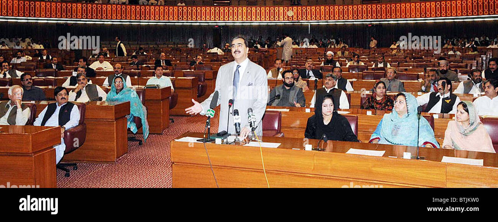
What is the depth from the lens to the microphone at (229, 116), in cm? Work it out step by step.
Opposite edges: (230, 99), (228, 135)
Physical span across the line of sight ≈ 26.0 cm
Span in pixels = √((230 - 228)² + (135 - 99)²) = 36 px
Focal length ≈ 480 px
Distance from the camera = focal length · physical span / span in pixels = 480 · 26.0 / 36 = 346.7 cm
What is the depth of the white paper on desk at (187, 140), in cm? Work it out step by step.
Opposite edges: (174, 140), (201, 142)
Physical span across the line of sight ≈ 20.8 cm
Span in pixels = √((201 - 174)² + (142 - 140)²) = 27 px
Distance from the camera = focal length · physical span / span in pixels = 480 · 20.8 / 27 = 369.8 cm
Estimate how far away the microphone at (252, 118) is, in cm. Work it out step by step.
Opposite edges: (250, 107), (252, 131)
Physical span across the line of sight ≈ 17.2 cm
Span in pixels = √((252 - 250)² + (131 - 107)²) = 24 px
Distance from the camera = focal length · physical span / span in pixels = 480 · 17.2 / 24 = 344.0 cm
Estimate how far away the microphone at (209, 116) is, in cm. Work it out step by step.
Opposite edges: (218, 91), (202, 142)
Physical span across the line of sight ≈ 40.4 cm
Span in pixels = √((218 - 202)² + (142 - 91)²) = 53 px
Distance from the camera = focal length · physical span / span in pixels = 480 · 40.4 / 53 = 365.9 cm
